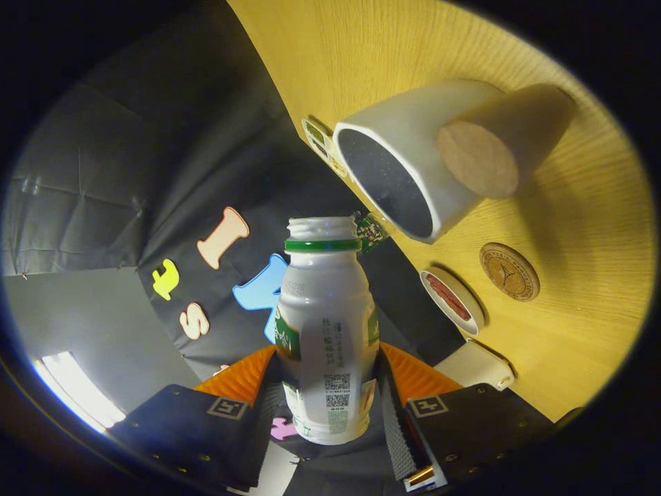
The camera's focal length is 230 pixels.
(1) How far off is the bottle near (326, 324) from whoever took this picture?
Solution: The camera is 9.4 centimetres from the bottle near (326, 324).
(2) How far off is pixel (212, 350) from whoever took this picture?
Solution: The camera is 85.2 centimetres from pixel (212, 350).
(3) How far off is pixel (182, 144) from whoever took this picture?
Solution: The camera is 68.6 centimetres from pixel (182, 144).
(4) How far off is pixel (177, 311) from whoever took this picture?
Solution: The camera is 90.8 centimetres from pixel (177, 311).
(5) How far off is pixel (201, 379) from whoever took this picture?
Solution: The camera is 85.9 centimetres from pixel (201, 379).
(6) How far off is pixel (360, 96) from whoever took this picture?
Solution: The camera is 19.4 centimetres from pixel (360, 96).
